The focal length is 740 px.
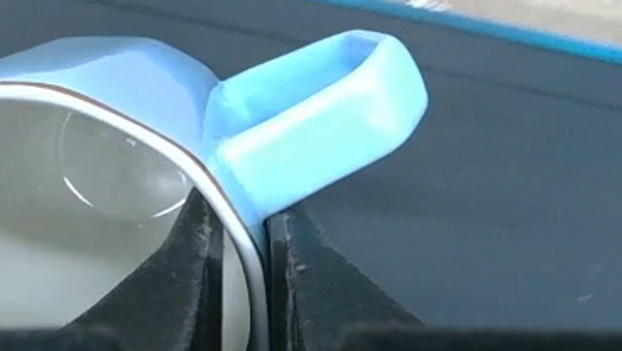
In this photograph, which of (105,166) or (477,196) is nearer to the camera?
(105,166)

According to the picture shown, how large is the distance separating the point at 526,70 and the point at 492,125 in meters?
0.022

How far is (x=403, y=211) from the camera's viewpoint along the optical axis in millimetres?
257

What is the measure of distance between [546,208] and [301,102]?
0.529ft

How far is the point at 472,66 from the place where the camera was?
25.5 centimetres

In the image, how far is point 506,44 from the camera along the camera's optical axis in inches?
10.05

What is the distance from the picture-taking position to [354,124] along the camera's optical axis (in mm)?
121

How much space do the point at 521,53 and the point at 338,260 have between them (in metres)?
0.176

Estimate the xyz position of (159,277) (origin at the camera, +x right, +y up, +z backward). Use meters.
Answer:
(-0.019, -0.013, -0.094)

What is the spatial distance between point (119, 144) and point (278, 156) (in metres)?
0.060

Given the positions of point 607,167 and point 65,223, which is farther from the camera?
point 607,167

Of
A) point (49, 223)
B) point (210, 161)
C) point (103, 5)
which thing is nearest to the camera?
point (210, 161)

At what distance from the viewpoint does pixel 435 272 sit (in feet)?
0.849

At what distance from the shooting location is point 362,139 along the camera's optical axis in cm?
12.2

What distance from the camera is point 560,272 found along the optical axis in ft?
0.858

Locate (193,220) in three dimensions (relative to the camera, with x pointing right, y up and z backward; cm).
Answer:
(-1.9, -0.7, -11.8)

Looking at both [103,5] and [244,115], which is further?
[103,5]

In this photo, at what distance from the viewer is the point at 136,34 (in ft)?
0.805

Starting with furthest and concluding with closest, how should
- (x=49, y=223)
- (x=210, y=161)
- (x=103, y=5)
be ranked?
1. (x=103, y=5)
2. (x=49, y=223)
3. (x=210, y=161)

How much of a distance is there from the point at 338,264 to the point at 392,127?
3.0cm

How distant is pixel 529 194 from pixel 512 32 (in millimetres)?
56

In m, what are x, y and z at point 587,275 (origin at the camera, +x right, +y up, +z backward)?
(0.094, -0.034, -0.262)

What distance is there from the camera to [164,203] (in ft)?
0.561
